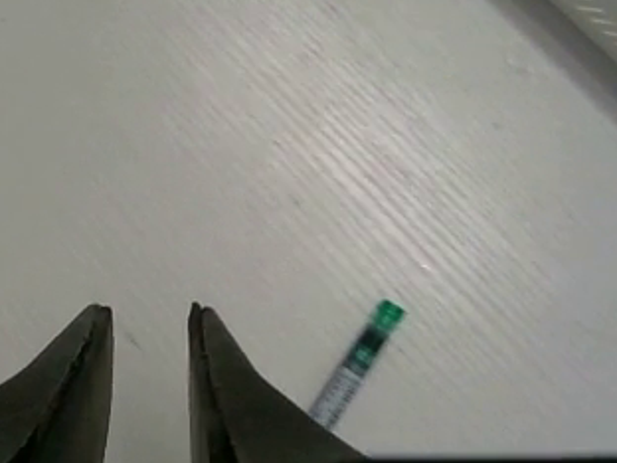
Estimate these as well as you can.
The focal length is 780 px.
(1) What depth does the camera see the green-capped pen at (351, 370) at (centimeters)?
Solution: Approximately 28.6cm.
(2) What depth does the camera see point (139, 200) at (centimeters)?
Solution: Approximately 29.7cm.
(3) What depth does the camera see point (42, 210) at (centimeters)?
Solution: Approximately 29.6cm.
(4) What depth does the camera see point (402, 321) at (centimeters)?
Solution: Approximately 29.4cm.
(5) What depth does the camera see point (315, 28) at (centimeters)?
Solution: Approximately 30.6cm.
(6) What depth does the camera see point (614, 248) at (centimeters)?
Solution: Approximately 29.8cm.
